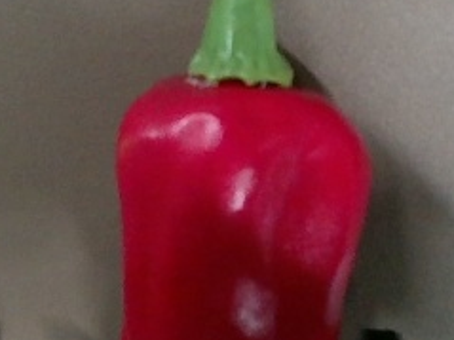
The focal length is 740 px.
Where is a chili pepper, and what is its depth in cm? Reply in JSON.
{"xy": [244, 171], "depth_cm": 10.6}
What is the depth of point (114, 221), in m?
0.151
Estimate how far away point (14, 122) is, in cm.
14.7
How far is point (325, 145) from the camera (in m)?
0.109
